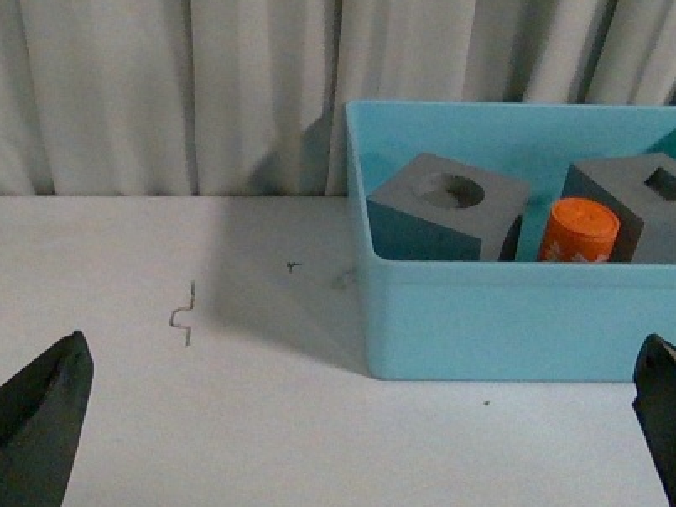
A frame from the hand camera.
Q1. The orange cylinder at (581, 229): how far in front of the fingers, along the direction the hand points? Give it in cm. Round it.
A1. I'd say 30 cm.

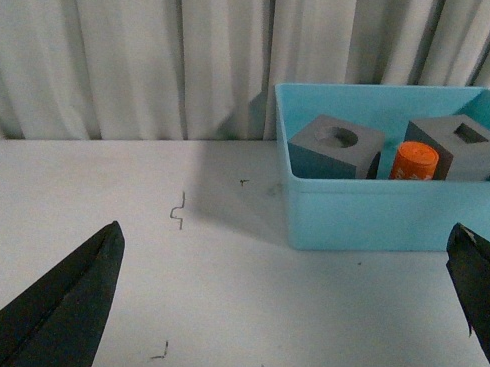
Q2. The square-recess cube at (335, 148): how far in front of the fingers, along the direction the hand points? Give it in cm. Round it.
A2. I'd say 32 cm.

